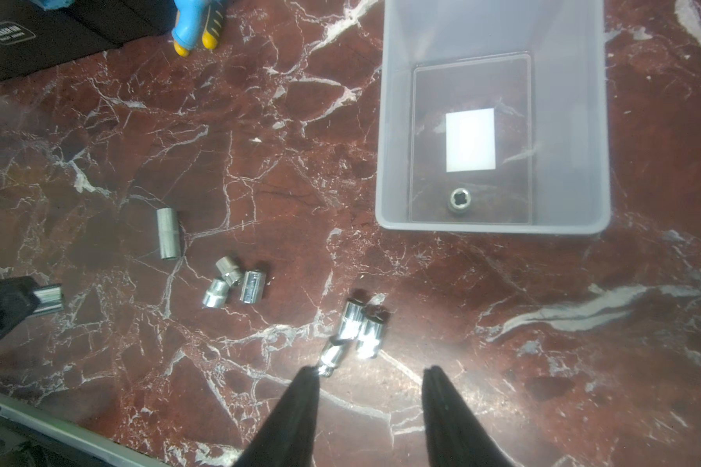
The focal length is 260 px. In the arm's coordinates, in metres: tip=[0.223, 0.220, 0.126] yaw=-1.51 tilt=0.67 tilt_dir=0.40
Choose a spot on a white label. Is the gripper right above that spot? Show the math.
White label: at (470, 126)
Where the gripper would land: (408, 324)
Offset right in the picture ≈ 0.052 m
Offset up in the picture ≈ 0.143 m
Picture right, in the arm's axes = (cos(yaw), sin(yaw)) = (cos(-1.51), sin(-1.51)) = (0.061, -0.998)
Picture up, in the arm's axes = (-sin(yaw), cos(yaw)) = (0.998, 0.061)
Move = offset right * picture right + offset up * picture up = 0.052 * (0.061, -0.998) + 0.143 * (0.998, 0.061) = (0.146, -0.043) m
New position = tip + move = (0.223, 0.220) + (0.146, -0.043) = (0.369, 0.177) m
Length of the move = sqrt(0.146^2 + (-0.043)^2) = 0.152 m
Lined up (within 0.02 m)? 0.152 >= 0.02, so no
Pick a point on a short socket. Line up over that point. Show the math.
Short socket: at (230, 272)
Where the gripper would land: (408, 324)
Offset right in the picture ≈ -0.158 m
Offset up in the picture ≈ 0.037 m
Picture right, in the arm's axes = (cos(yaw), sin(yaw)) = (cos(-1.51), sin(-1.51)) = (0.061, -0.998)
Picture up, in the arm's axes = (-sin(yaw), cos(yaw)) = (0.998, 0.061)
Move = offset right * picture right + offset up * picture up = -0.158 * (0.061, -0.998) + 0.037 * (0.998, 0.061) = (0.027, 0.160) m
New position = tip + move = (0.223, 0.220) + (0.027, 0.160) = (0.250, 0.380) m
Length of the move = sqrt(0.027^2 + 0.160^2) = 0.162 m
Lined up already (within 0.02 m)? 0.162 >= 0.02, so no
